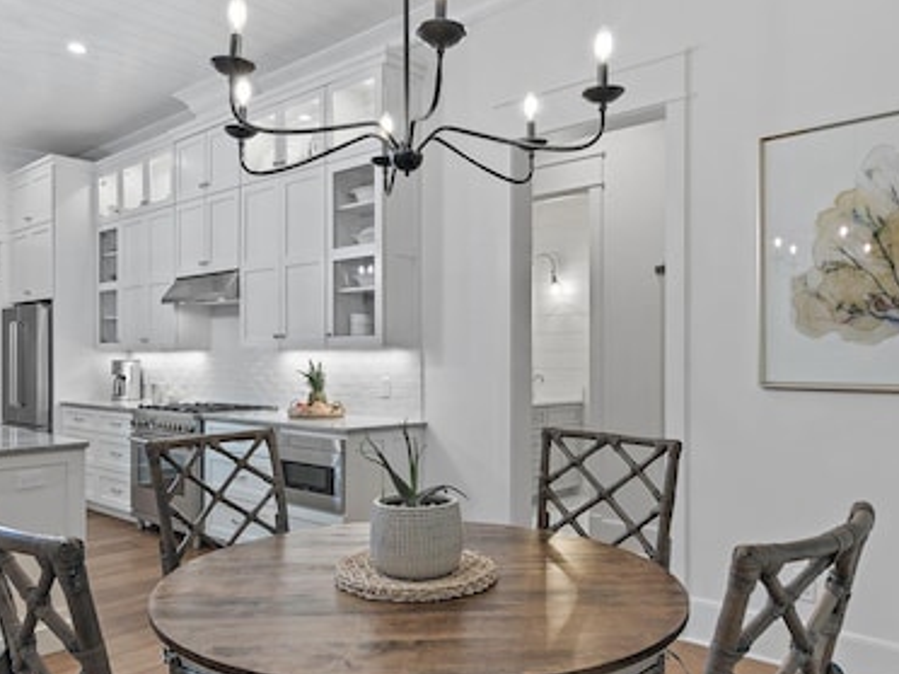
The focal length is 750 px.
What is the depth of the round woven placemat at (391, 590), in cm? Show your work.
Endpoints: (334, 578), (498, 573)
True size ≈ 33.8 cm
Size in pixels = √((498 − 334)² + (578 − 573)²) = 164 px
Distance = focal length × true size ÷ size in pixels = 750 × 33.8 ÷ 164 = 154.6 cm
